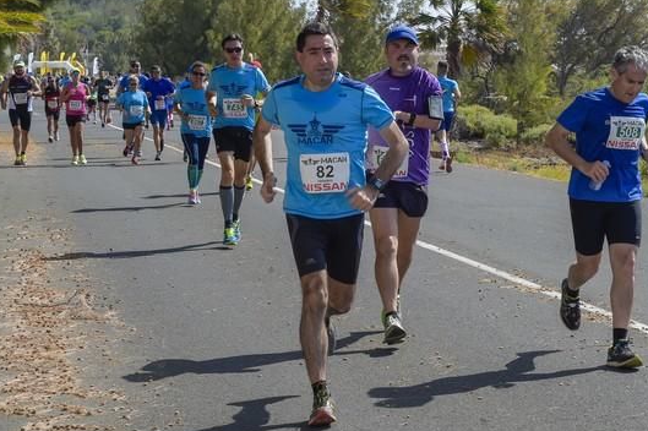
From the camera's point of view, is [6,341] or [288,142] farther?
[6,341]

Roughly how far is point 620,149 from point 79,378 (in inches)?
138

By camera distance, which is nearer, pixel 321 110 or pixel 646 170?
pixel 321 110

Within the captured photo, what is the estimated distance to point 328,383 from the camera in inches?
237

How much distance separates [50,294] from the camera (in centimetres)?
852

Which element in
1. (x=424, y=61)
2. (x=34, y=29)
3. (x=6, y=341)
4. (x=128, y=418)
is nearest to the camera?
(x=128, y=418)

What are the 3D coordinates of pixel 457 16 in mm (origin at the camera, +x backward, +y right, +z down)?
(-33403, 4160, -6203)

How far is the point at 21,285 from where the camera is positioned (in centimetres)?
888

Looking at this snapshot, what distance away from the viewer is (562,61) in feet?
226

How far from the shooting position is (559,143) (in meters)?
6.70

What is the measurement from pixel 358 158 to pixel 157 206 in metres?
9.13

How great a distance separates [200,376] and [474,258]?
466 centimetres

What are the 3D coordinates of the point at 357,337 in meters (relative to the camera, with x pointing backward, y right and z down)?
(-7.16, 0.22, 0.82)

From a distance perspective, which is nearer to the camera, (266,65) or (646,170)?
(646,170)

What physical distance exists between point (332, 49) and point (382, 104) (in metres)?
0.39

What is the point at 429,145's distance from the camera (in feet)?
23.9

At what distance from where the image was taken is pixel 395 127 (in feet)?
18.5

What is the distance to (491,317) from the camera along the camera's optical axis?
305 inches

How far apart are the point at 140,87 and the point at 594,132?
58.6ft

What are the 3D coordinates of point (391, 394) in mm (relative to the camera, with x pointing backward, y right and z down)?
(-5826, 367, 978)

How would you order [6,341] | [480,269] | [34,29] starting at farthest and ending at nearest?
[34,29] → [480,269] → [6,341]

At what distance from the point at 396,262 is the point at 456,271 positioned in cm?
272

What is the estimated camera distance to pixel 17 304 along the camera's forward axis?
26.8 ft
